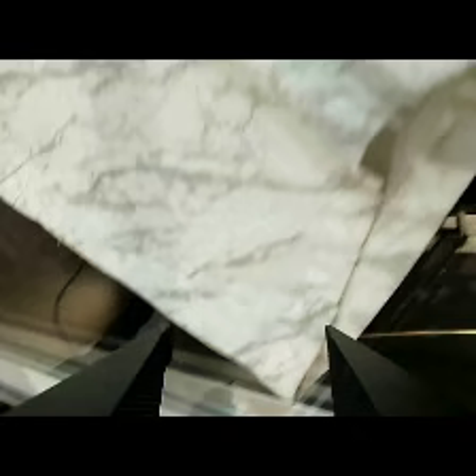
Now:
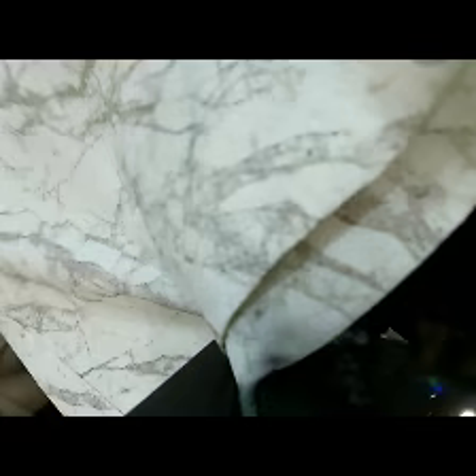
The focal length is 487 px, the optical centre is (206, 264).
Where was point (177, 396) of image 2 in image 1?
on the gripper
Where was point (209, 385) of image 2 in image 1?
on the gripper
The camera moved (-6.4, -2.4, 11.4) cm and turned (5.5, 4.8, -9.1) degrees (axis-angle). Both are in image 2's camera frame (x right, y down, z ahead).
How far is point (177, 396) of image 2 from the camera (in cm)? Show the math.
Match in image 1: it moves with the camera, so can't triangulate
Estimated depth ≈ 11.0 cm
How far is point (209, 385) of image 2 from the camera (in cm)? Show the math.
Match in image 1: it moves with the camera, so can't triangulate
Estimated depth ≈ 11.6 cm
